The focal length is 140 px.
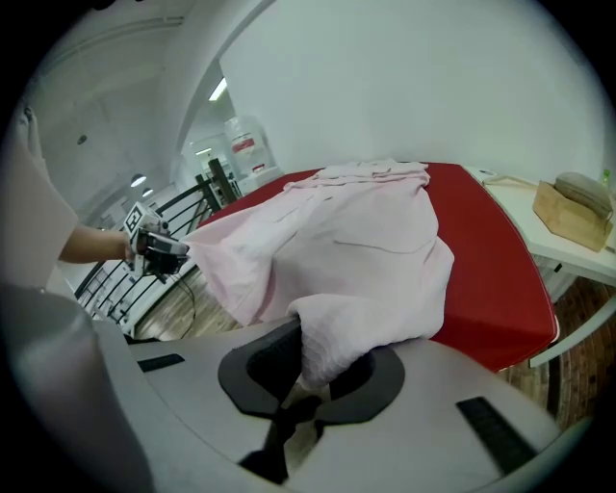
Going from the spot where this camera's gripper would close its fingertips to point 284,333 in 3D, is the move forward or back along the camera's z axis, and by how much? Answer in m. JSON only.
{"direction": "back", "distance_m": 0.025}

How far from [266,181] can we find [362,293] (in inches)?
43.10

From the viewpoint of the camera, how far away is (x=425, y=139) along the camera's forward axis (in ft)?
1.642

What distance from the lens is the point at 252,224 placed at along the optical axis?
40.3 cm

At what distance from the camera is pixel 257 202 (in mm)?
633

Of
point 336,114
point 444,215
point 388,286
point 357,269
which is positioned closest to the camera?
point 388,286

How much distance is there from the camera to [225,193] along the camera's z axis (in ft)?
6.790

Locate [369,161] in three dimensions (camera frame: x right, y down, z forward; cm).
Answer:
(31.5, -48.1, 73.9)

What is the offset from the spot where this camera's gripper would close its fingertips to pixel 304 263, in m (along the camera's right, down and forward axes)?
(-0.008, -0.024, 0.125)

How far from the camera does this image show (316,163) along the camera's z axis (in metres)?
0.934

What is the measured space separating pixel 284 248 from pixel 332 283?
4.68 inches

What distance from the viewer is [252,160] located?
95.1 cm

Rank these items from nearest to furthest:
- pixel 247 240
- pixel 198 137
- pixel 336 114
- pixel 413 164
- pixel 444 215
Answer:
pixel 444 215 < pixel 247 240 < pixel 413 164 < pixel 336 114 < pixel 198 137

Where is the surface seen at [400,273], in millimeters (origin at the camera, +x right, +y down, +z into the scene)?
(109, 36, 165)

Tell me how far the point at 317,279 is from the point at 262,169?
111.5 cm

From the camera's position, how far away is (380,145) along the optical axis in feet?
2.133

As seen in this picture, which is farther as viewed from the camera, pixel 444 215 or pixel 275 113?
pixel 275 113

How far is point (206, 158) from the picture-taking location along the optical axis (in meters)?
3.203

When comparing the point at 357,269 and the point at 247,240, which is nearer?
the point at 357,269

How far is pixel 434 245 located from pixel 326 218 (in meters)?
0.206

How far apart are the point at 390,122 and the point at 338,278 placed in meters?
0.821

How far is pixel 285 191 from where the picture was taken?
22.90 inches

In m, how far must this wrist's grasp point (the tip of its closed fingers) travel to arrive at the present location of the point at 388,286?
0.111

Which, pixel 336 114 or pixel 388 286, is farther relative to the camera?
pixel 336 114

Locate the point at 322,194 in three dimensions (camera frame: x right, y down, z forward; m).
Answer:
(0.029, -0.166, 0.456)

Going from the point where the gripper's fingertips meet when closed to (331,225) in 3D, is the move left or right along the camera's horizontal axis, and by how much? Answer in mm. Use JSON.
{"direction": "right", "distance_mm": 41}

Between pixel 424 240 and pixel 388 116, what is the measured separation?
2.446 feet
